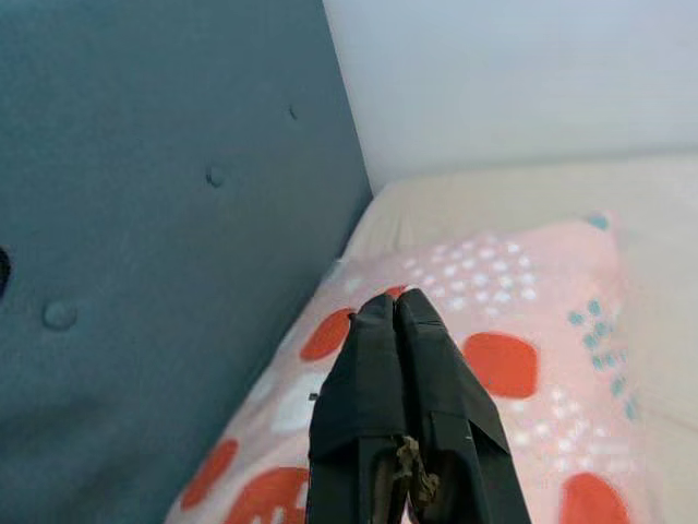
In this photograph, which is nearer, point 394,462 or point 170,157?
point 394,462

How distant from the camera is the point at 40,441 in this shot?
11.98 inches

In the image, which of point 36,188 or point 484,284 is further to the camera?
point 484,284

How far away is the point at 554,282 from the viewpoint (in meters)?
0.402

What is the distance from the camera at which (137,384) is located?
0.376 metres

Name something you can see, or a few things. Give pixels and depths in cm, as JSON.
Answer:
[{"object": "padded headboard", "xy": [164, 219], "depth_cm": 41.0}, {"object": "pillow", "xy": [522, 329], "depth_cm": 36.1}]

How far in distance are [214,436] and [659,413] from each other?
16.80 inches

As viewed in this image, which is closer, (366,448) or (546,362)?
(366,448)

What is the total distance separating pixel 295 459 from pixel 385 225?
0.519 metres

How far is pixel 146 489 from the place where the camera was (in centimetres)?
37.8

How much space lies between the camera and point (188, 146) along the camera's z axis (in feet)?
1.451

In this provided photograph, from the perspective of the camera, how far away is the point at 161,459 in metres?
0.394

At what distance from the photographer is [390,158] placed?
83.7 cm

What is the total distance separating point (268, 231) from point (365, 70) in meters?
0.375

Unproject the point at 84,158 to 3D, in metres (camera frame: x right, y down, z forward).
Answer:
(-0.200, -0.076, 0.340)

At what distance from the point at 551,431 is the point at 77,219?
1.212 ft

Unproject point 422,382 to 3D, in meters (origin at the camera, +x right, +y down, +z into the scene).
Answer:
(0.012, 0.020, 0.072)

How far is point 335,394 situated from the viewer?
7.4 centimetres
